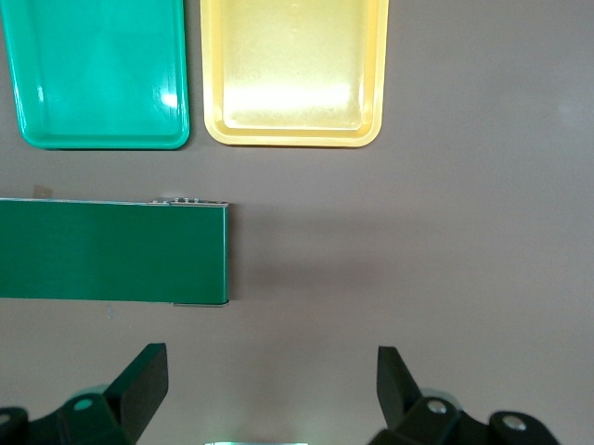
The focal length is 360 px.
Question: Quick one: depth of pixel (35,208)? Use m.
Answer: 0.509 m

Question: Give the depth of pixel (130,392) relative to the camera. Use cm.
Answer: 11.7 cm

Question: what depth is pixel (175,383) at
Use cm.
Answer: 65.2 cm

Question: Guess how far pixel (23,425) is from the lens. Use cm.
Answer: 10.1 cm

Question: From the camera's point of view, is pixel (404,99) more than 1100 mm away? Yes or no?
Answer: No

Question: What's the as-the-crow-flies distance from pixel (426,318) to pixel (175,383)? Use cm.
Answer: 46.8 cm

